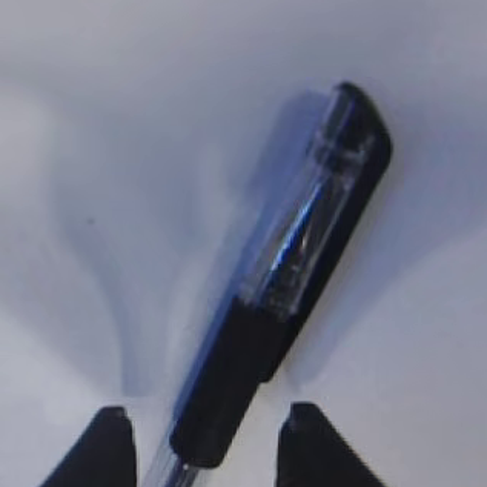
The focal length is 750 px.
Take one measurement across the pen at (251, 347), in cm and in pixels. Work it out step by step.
Physical size ≈ 1.3 cm
Edges: (215, 329), (281, 363)
Apparent size = sqrt((281 - 215)^2 + (363 - 329)^2) = 74 px
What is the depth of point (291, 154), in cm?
12.1
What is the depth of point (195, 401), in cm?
12.9
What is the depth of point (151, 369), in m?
0.133
